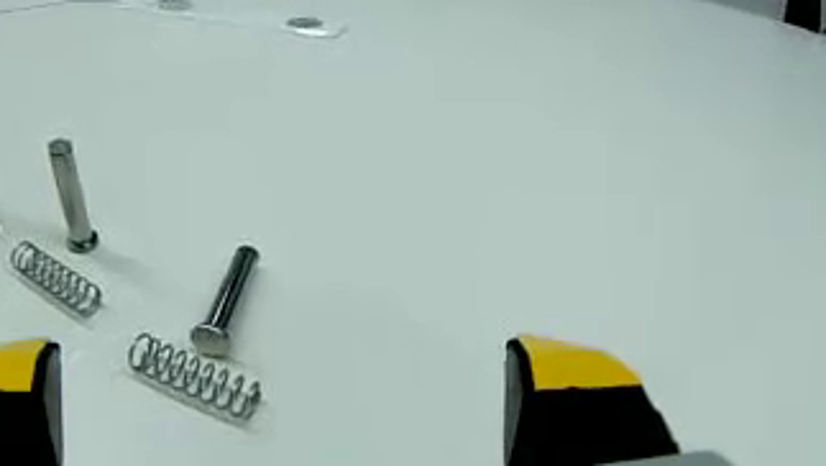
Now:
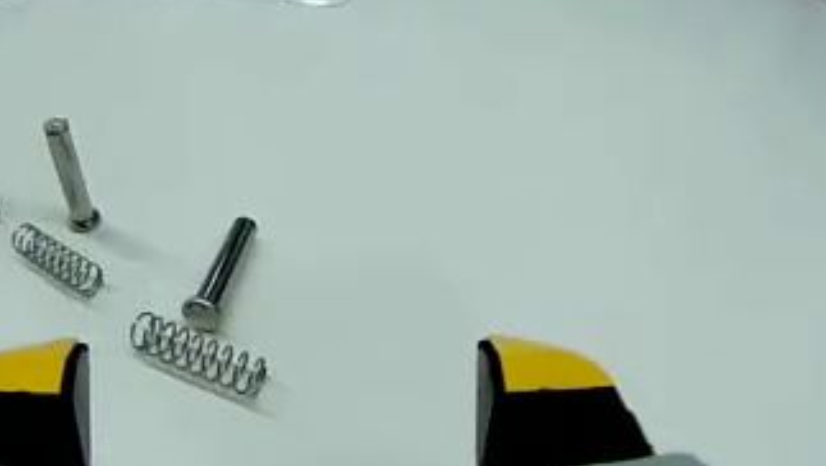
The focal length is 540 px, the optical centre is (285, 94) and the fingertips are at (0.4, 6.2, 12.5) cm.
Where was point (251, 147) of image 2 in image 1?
[251, 175]
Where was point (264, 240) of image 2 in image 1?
[267, 269]
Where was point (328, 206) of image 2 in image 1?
[327, 236]
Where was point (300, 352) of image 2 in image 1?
[300, 379]
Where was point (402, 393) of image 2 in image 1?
[396, 419]
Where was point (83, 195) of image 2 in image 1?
[82, 216]
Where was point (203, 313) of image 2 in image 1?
[211, 340]
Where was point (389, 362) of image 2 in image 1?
[384, 390]
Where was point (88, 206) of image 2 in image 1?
[87, 227]
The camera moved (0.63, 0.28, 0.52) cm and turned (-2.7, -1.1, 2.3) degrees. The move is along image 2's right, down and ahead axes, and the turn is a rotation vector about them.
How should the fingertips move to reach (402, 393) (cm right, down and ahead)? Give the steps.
In image 1: (396, 419)
Lens distortion: too large to triangulate
Depth ≈ 16.2 cm
Right of the camera ≈ 4.0 cm
Down from the camera ≈ 10.2 cm
From the fingertips = (right, down, depth) − fingertips = (4.0, 10.2, 16.2) − (0.4, 6.2, 12.5) = (3.6, 4.0, 3.7) cm
If I closed now, would that point be between the fingertips? no
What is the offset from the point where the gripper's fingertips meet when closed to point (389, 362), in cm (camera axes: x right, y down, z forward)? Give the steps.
In image 1: (384, 390)
Lens distortion: too large to triangulate
Depth ≈ 17.4 cm
Right of the camera ≈ 3.7 cm
Down from the camera ≈ 9.6 cm
From the fingertips = (right, down, depth) − fingertips = (3.7, 9.6, 17.4) − (0.4, 6.2, 12.5) = (3.3, 3.4, 4.9) cm
If I closed now, would that point be between the fingertips? no
